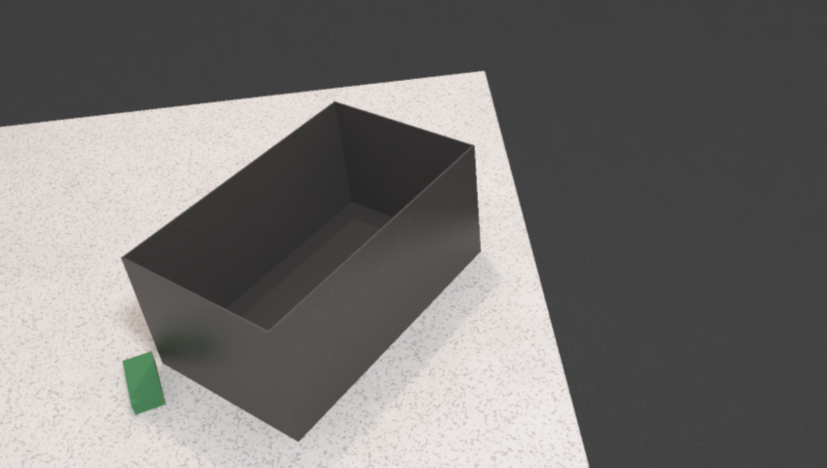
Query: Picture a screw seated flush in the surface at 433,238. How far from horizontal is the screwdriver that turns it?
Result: ~0°
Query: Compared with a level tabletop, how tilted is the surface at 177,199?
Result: ~0°
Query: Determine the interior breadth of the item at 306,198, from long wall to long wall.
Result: ~7.4 inches
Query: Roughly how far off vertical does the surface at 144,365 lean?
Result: ~90°
